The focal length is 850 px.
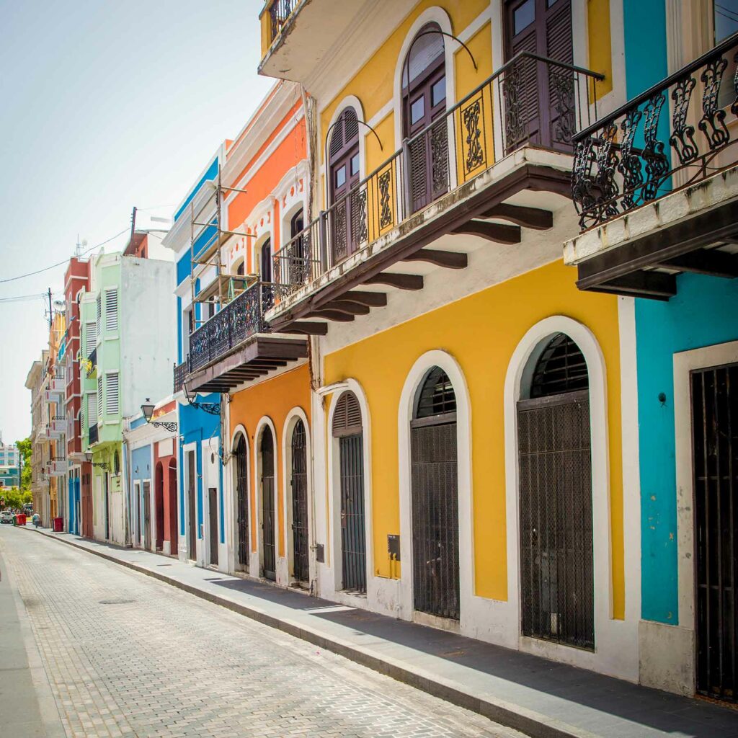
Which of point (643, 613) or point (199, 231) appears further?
point (199, 231)

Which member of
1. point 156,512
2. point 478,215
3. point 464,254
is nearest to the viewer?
point 478,215

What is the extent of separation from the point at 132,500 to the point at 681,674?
27476 mm

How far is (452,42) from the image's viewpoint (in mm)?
9484

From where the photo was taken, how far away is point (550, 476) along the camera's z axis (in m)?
7.98

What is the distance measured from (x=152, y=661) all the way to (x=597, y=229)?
616cm

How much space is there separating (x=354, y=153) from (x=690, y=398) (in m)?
7.20

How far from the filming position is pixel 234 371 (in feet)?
51.5

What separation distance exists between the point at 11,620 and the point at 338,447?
17.0 feet

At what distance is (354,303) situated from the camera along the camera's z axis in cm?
1133

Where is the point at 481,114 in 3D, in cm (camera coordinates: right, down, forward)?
(118, -268, 896)

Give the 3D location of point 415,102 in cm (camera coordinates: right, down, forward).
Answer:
(57, -327, 1045)

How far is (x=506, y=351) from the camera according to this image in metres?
8.63

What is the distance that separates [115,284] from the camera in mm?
34500

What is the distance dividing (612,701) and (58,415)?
5444 centimetres

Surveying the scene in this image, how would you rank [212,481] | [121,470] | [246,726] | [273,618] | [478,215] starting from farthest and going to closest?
1. [121,470]
2. [212,481]
3. [273,618]
4. [478,215]
5. [246,726]

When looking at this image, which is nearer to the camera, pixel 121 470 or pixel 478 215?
pixel 478 215

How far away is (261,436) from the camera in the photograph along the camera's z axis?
54.2 feet

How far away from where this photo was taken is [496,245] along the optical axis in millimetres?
8789

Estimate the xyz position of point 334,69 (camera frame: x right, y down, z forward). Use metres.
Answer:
(-0.50, -4.41, 12.54)

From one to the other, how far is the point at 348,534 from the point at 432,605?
9.00ft

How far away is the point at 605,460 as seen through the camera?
716 cm

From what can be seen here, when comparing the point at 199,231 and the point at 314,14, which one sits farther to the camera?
the point at 199,231
